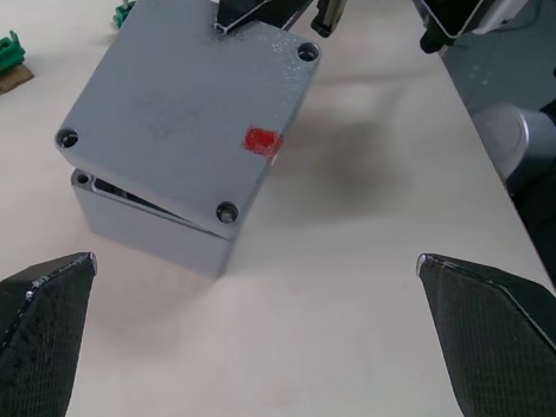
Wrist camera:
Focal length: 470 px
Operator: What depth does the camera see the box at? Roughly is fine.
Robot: 19 cm
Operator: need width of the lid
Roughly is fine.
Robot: 7 cm
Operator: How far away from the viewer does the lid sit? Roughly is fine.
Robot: 17 cm
